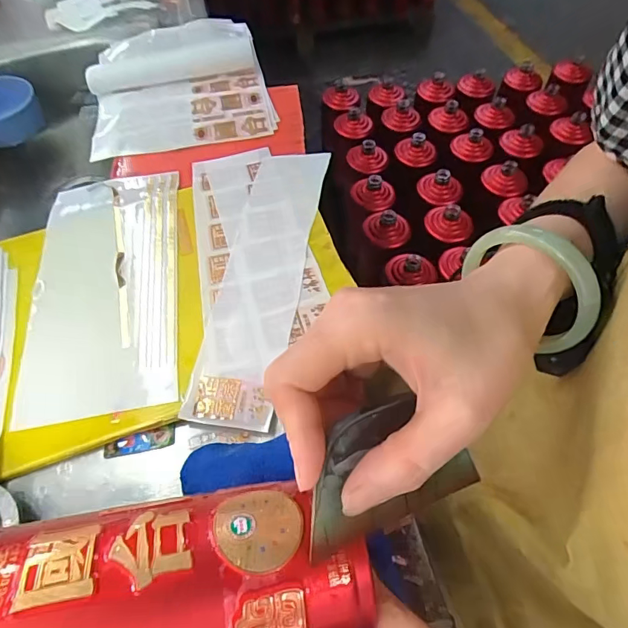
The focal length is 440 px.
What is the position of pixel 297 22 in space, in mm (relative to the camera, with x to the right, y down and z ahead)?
(-75, -1317, 2000)

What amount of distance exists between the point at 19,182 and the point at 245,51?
1.300ft

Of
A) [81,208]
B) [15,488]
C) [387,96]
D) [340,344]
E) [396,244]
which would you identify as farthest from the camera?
[387,96]

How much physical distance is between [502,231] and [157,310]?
28.6 centimetres

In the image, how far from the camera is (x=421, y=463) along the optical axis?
0.17 meters

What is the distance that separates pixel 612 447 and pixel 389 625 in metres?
0.12

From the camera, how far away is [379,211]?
781 mm

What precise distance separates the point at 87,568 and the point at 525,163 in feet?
3.19

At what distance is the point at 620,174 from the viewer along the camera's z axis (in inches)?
10.98

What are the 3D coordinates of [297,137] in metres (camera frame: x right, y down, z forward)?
(-0.019, -0.203, 0.510)

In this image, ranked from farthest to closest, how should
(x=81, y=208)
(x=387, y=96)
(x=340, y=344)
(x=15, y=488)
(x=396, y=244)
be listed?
(x=387, y=96)
(x=396, y=244)
(x=81, y=208)
(x=15, y=488)
(x=340, y=344)

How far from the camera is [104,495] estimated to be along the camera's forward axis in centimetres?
32.0

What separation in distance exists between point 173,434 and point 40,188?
0.56m

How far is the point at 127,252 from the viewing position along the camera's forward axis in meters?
0.43

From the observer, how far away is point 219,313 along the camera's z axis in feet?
1.25

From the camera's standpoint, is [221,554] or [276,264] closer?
[221,554]

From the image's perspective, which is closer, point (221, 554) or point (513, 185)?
point (221, 554)

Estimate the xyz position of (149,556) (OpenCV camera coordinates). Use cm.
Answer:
(-6.6, 9.7, 17.7)

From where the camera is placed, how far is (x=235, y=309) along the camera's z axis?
15.06 inches

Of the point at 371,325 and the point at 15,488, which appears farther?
the point at 15,488

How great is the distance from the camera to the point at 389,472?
6.82 inches

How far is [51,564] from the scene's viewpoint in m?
0.17

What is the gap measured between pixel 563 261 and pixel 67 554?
0.26 meters
